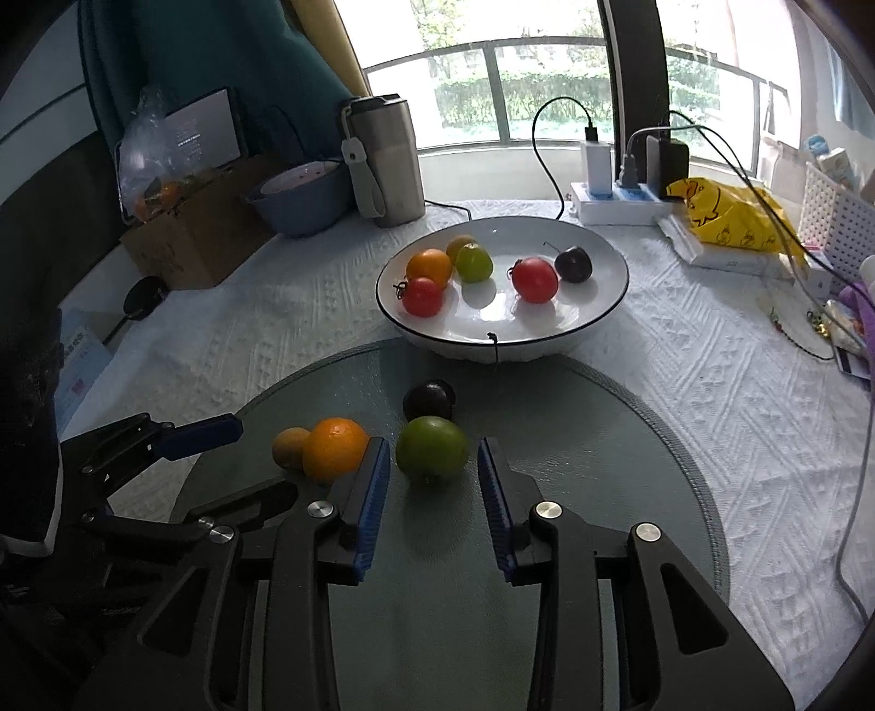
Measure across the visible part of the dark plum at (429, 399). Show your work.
Actual span ~ 2.7 cm
Opposite edges: (402, 401), (456, 399)
Apparent span = sqrt((456 - 402)**2 + (401 - 399)**2) = 54 px
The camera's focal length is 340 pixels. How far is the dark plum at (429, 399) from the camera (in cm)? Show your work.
Distance = focal length * actual span / apparent span = 340 * 2.7 / 54 = 17.0 cm
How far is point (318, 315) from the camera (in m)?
0.285
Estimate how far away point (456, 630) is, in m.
0.103
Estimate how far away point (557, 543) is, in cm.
6.6
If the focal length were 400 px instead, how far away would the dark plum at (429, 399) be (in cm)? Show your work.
Distance = focal length * actual span / apparent span = 400 * 2.7 / 54 = 20.0 cm
